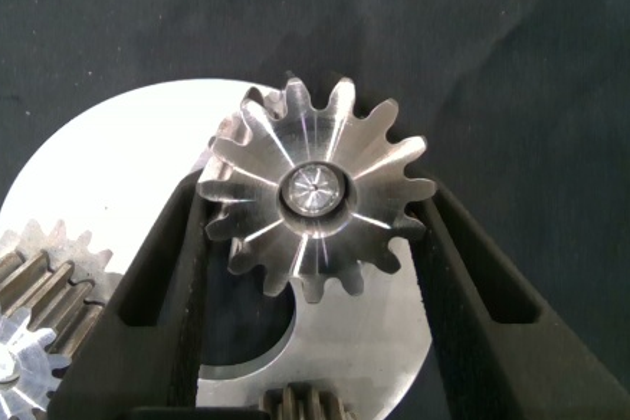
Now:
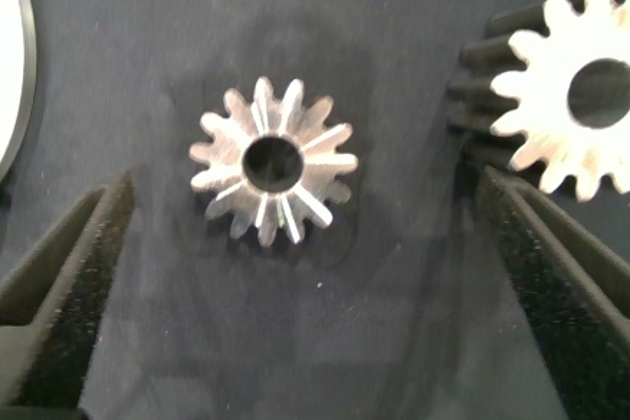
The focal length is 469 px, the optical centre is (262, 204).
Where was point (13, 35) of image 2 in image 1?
[402, 380]
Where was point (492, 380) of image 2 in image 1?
out of view
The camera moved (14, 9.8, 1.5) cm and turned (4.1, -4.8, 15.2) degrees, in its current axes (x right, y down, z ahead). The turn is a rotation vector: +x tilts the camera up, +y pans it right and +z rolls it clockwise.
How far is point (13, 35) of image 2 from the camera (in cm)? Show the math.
Same point in image 1: (402, 380)
Lens distortion: small
With the camera's turn undone = (402, 380) rotated by (-4.1, 4.8, -15.2) degrees = (499, 374)
Disparity in x = 499 - 13 = 486 px
Pixels from centre = 499 - 262 = 237 px
Depth = (focal length · move right - pixels from centre · move ahead) / disparity = (469 · 14 - 237 · 1.5) / 486 = (6566 - 355.5) / 486 = 6210.5 / 486 = 12.8 cm
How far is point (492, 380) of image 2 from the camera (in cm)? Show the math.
Same point in image 1: out of view, so can't triangulate
Depth ≈ 15.5 cm
